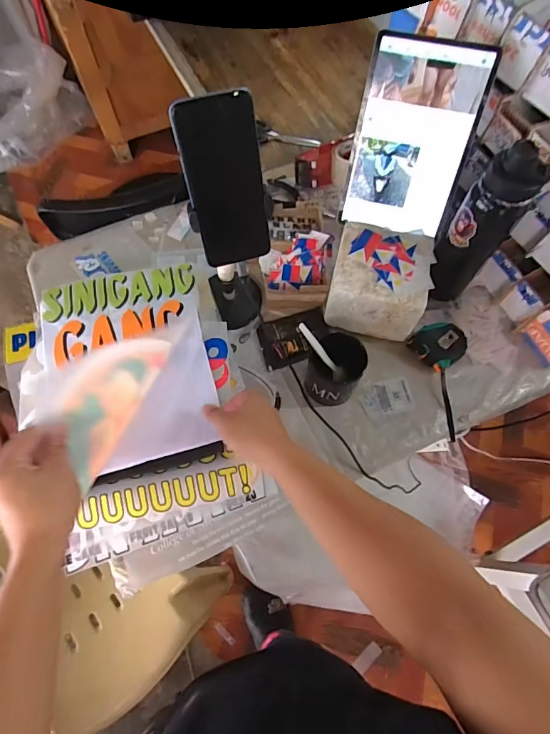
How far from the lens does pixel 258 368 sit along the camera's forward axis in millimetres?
677

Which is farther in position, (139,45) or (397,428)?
(139,45)

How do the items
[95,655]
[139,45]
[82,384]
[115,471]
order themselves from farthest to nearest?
[139,45] > [95,655] > [115,471] > [82,384]

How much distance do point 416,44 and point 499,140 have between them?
18.9 cm

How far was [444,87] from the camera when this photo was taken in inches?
22.30

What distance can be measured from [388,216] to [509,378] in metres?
0.327

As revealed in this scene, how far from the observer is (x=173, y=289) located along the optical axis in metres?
0.632

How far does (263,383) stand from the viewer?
2.167 feet

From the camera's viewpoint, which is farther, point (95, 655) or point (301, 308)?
point (95, 655)

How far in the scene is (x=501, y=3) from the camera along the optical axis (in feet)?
1.742

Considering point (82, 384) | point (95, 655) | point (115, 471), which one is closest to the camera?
point (82, 384)

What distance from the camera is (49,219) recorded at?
804 mm

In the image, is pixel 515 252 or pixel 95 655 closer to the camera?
pixel 515 252

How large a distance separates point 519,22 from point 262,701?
2.609ft

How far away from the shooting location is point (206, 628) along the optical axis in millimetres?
1196

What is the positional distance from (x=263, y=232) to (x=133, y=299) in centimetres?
26.1

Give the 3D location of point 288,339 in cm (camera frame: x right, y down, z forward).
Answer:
(2.3, -4.6, 69.8)

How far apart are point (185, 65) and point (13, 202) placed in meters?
1.217

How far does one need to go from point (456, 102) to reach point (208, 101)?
39.0 centimetres

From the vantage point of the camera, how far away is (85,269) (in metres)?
0.750

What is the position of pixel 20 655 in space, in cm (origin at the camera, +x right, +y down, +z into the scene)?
(-19.1, 21.7, 31.3)

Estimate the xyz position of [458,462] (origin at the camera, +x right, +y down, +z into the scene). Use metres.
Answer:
(0.429, 0.222, 0.972)

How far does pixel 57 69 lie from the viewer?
1844 mm
